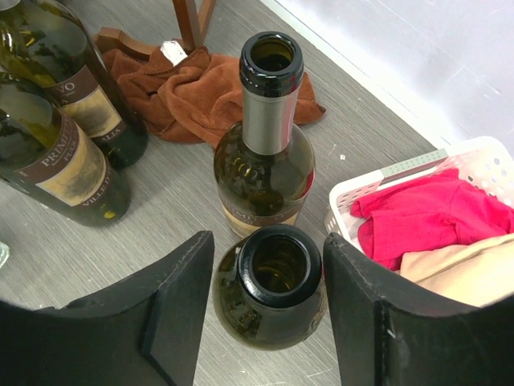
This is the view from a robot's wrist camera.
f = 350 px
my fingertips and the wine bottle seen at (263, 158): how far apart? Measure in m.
0.07 m
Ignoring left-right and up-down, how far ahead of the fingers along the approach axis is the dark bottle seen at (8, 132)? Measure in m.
0.10 m
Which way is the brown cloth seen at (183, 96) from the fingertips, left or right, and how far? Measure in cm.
left 10 cm
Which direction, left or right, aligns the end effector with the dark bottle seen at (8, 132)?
left
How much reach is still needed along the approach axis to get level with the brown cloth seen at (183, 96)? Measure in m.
0.28 m
